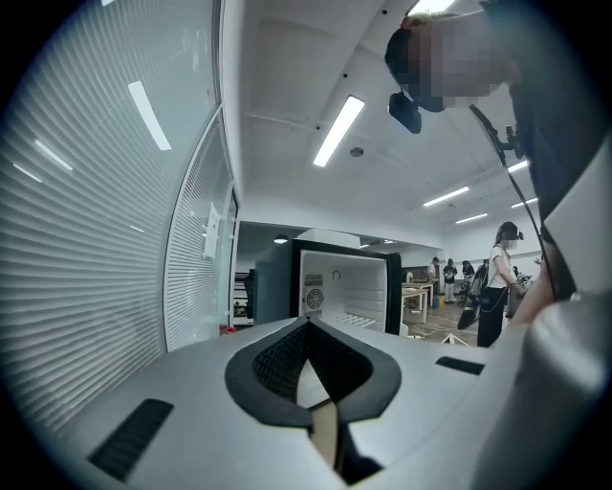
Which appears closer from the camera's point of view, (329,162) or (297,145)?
(297,145)

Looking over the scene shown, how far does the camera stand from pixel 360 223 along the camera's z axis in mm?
3518

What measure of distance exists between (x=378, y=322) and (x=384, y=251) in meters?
5.00

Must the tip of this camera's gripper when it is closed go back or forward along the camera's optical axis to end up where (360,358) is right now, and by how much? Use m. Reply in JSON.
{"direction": "back", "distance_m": 0.051}

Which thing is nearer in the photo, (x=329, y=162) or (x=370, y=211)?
(x=329, y=162)

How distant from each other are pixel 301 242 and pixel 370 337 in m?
0.26

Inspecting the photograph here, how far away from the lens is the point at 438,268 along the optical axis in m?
4.31

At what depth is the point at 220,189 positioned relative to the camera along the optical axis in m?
1.34

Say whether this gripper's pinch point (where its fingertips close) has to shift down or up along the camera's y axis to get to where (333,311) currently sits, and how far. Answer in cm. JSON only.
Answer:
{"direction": "down", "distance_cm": 23.0}

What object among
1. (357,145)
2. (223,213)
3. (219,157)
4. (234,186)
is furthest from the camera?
(357,145)

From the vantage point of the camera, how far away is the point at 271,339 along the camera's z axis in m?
0.08

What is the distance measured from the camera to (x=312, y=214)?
10.366ft

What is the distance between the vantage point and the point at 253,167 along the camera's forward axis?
2796 mm

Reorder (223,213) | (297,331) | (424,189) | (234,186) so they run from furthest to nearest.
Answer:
(424,189), (234,186), (223,213), (297,331)

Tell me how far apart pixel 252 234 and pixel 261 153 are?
1.99 metres

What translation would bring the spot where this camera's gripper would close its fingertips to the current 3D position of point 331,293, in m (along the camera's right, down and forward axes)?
(0.104, 0.146, 0.501)

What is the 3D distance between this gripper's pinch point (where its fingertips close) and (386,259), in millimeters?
499

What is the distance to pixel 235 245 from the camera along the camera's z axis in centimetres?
254.2

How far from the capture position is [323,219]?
3.22 metres

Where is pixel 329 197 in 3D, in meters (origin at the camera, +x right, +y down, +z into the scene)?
(0.575, -1.227, 3.388)

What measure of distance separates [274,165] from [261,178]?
41.3 cm

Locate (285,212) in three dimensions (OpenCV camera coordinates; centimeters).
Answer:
(-43.0, -73.7, 297.9)

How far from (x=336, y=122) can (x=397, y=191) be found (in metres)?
3.16

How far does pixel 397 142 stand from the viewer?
2.13 metres

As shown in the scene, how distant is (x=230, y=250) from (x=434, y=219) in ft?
21.48

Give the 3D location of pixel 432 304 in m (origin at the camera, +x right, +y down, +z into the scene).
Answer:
(4.105, 1.846, 3.611)

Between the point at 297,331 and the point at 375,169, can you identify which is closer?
the point at 297,331
